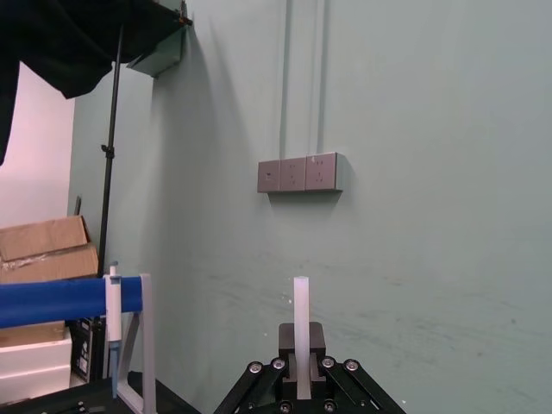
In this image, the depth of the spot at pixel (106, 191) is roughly 1.11 m.
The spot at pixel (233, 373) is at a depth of 1.03 m.
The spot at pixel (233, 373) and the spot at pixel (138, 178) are 0.98 m apart.
